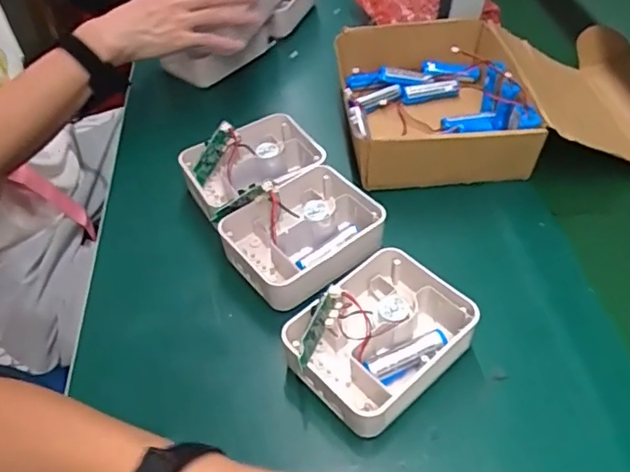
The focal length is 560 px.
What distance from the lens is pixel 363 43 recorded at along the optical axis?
2.188 feet

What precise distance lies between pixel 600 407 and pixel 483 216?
20.7cm

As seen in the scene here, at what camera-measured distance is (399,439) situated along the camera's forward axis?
40.6 centimetres

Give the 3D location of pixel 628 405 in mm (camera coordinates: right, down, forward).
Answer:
(239, 129, 435)

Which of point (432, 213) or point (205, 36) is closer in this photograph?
point (432, 213)

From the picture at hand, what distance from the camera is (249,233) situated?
1.769ft

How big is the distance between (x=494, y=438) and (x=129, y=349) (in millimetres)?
292

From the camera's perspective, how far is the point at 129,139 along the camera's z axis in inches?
27.97

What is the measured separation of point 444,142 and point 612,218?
0.618 feet

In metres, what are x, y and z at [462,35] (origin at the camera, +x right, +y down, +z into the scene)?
(0.174, -0.237, 0.671)

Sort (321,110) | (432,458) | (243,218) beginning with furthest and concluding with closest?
1. (321,110)
2. (243,218)
3. (432,458)

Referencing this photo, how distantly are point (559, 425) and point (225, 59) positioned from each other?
52.3 centimetres

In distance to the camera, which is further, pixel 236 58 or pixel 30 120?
pixel 236 58

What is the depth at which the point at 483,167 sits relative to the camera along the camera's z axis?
0.560m

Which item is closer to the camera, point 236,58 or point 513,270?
point 513,270

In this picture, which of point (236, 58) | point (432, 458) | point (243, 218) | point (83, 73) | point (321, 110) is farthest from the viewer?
point (321, 110)

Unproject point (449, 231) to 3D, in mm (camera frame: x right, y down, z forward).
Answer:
(130, -4, 550)

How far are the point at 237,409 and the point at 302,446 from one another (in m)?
0.059

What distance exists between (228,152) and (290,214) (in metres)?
0.104

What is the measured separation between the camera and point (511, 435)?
0.409 m

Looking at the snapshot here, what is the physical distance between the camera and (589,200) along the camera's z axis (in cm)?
56.7

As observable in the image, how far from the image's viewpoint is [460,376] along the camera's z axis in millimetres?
440

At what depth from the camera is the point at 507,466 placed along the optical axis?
1.287 ft
